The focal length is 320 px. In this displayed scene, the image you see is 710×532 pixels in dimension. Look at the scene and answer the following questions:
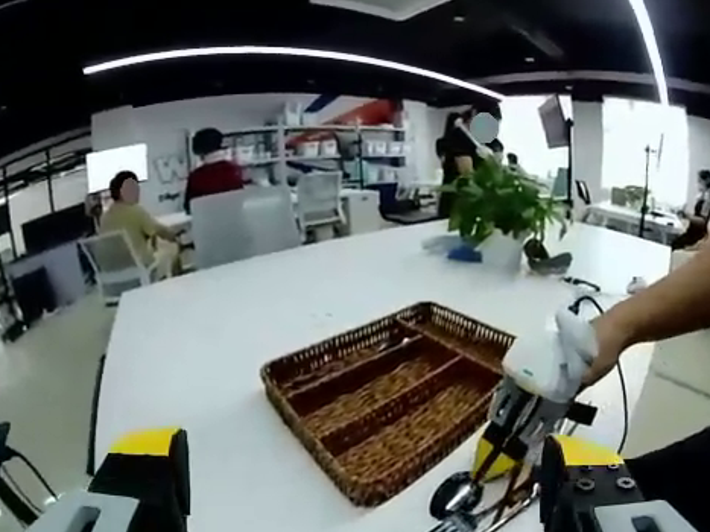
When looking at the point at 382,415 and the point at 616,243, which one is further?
the point at 616,243

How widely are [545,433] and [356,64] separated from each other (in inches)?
210.30

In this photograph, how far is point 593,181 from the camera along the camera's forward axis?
388.5 centimetres

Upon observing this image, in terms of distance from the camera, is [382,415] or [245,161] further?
[245,161]

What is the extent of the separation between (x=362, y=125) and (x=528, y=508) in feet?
19.201

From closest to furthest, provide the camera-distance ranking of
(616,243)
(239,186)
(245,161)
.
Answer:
(616,243) < (239,186) < (245,161)

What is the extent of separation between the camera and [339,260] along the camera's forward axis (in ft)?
3.501

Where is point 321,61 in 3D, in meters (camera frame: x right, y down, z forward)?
(-0.543, -3.154, 4.209)

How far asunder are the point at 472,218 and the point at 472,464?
2.325 feet

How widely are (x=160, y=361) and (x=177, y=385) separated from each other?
10.2 centimetres

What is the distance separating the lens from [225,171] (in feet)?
6.700

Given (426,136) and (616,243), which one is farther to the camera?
(426,136)

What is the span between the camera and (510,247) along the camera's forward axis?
0.881 meters

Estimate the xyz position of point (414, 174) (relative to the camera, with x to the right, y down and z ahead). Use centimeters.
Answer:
(111.5, -175.6, 587.3)

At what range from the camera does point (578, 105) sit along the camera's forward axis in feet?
12.329

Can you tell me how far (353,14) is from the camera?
2.556m

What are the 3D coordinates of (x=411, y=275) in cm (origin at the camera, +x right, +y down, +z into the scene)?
(15.9, 2.8, 89.9)

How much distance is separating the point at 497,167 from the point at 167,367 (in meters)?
0.986

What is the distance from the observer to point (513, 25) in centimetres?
240.7

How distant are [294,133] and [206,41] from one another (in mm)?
2426

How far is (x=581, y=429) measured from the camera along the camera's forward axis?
0.307m

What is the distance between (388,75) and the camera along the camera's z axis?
488.1 cm

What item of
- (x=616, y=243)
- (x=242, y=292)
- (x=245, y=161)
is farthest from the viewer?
(x=245, y=161)
